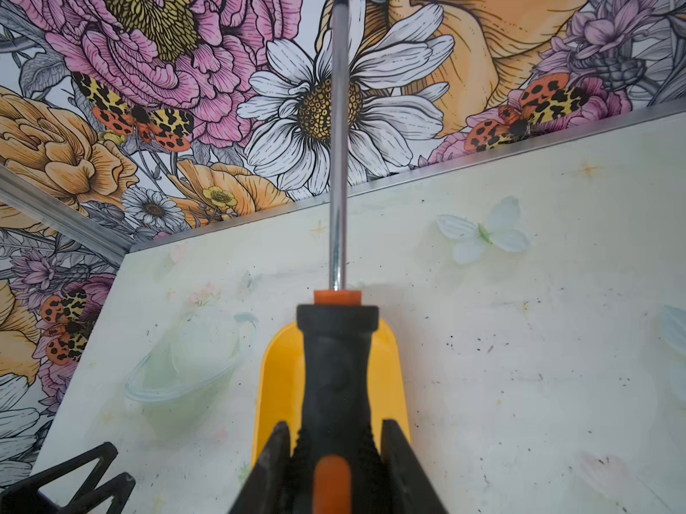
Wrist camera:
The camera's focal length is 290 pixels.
camera range gap the point at (581,273) over the point at (301,478) (inches) = 9.8
camera range gap the point at (622,339) over the point at (365,494) (inches) = 8.3
camera range gap the point at (145,237) over the point at (4,404) (inches) = 8.3
